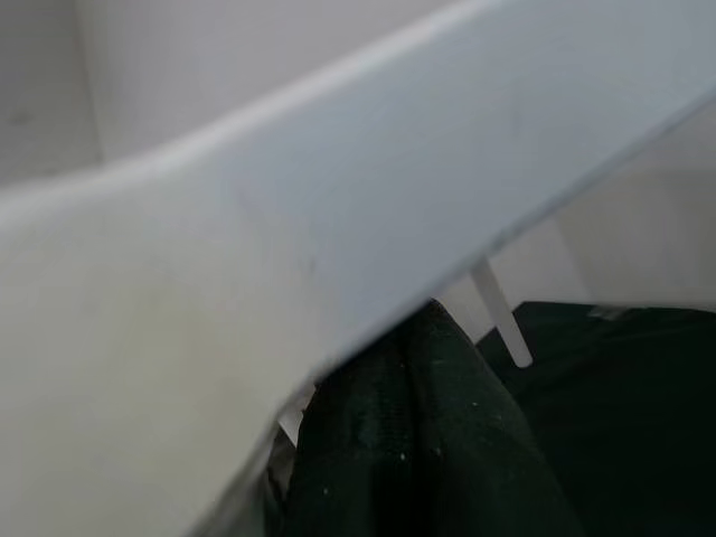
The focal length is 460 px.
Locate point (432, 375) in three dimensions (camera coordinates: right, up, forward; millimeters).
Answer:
(10, -15, 65)

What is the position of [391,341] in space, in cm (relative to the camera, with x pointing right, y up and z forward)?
(0.5, -1.2, 7.4)

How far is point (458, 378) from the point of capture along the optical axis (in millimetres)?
65

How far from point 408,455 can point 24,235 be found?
0.513 ft

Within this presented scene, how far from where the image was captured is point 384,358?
2.73 inches

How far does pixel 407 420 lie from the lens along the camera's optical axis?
6.4 centimetres

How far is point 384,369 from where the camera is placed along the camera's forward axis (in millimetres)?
68

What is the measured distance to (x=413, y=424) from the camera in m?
0.064

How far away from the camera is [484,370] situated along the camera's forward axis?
0.223ft

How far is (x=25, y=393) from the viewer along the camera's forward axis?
0.417 ft

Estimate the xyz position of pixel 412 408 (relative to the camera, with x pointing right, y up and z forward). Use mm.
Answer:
(7, -20, 65)

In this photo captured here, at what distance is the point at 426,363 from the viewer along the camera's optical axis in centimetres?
6.7

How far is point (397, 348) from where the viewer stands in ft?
0.240
